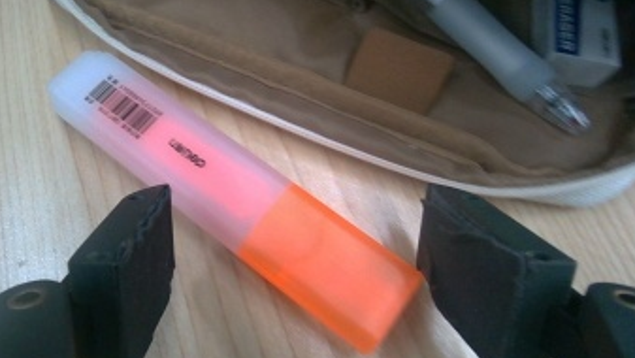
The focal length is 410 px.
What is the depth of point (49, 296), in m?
0.063
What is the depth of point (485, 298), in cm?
7.2
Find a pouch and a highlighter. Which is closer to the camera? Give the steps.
Pouch: at (251, 31), depth ≈ 13.9 cm
Highlighter: at (340, 276), depth ≈ 9.8 cm
Compare the depths: 9.8 < 13.9
Answer: highlighter
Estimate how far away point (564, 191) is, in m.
0.107
